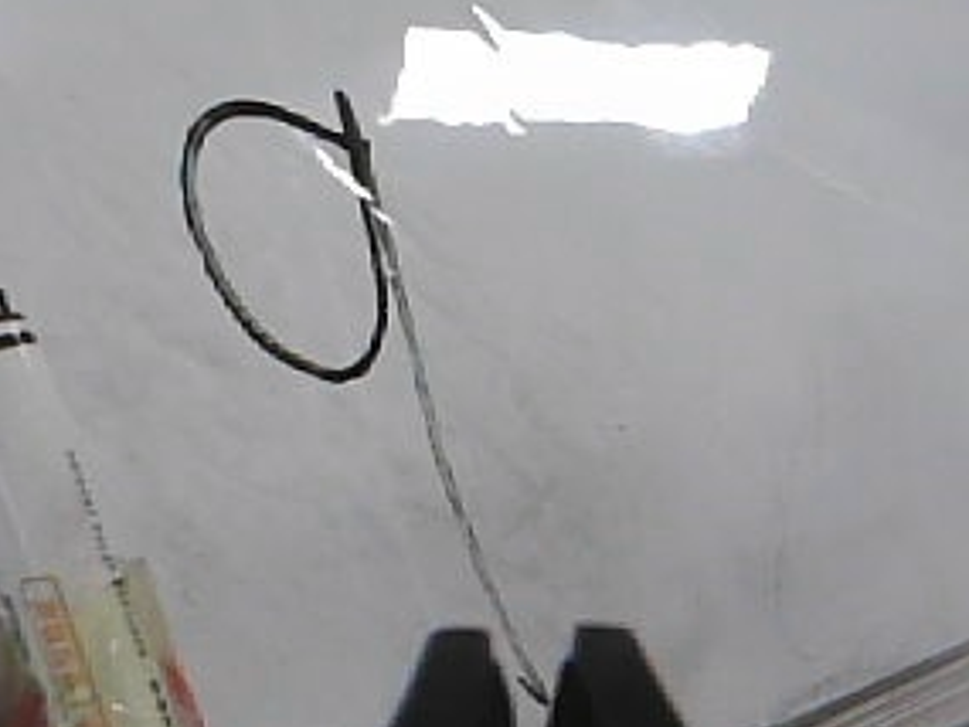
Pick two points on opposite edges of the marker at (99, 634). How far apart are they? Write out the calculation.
True span ≈ 1.6 cm
Edges: (26, 661), (144, 618)
Apparent span = √((144 − 26)² + (661 − 618)²) = 126 px
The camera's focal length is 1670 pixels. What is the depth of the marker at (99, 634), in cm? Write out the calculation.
Distance = focal length × true span ÷ apparent span = 1670 × 1.6 ÷ 126 = 21.2 cm
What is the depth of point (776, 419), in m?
0.40
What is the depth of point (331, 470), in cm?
28.5
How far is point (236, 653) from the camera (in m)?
0.26
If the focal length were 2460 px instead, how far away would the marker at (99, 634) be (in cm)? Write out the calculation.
Distance = focal length × true span ÷ apparent span = 2460 × 1.6 ÷ 126 = 31.2 cm
